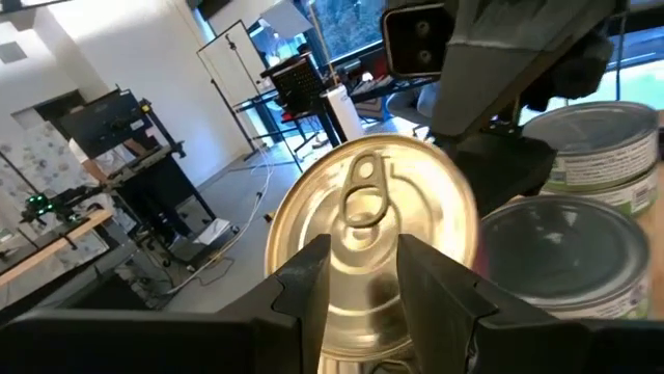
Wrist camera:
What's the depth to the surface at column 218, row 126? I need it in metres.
Close to 4.680 m.

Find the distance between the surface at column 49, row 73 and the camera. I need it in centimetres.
It's roughly 374.0 cm from the lens.

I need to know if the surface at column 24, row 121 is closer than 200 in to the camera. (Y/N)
Y

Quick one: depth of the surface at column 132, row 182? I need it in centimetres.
The depth is 271.1 cm.

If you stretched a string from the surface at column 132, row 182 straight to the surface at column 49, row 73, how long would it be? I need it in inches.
Around 88.9 in.

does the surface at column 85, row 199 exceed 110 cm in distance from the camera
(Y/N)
Y

